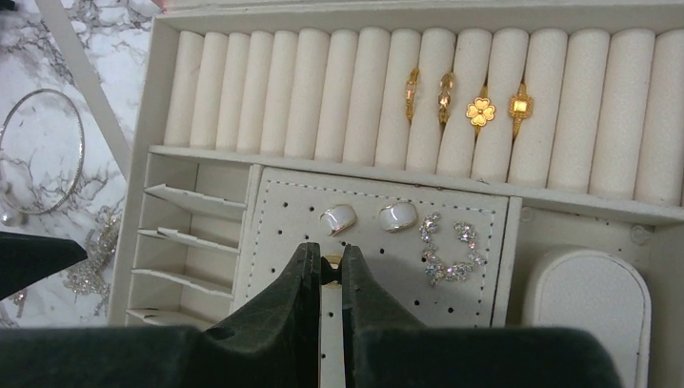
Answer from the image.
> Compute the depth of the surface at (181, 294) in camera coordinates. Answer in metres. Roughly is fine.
Somewhere near 0.23 metres.
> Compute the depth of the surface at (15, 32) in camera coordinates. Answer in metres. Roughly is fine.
Somewhere near 0.38 metres.
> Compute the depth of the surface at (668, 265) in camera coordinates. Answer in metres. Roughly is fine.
Somewhere near 0.13 metres.
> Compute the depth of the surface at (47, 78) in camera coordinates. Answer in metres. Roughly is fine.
Somewhere near 0.36 metres.
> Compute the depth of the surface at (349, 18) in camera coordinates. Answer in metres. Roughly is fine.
Somewhere near 0.17 metres.
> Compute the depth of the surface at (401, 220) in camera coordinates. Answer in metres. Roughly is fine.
Somewhere near 0.15 metres.
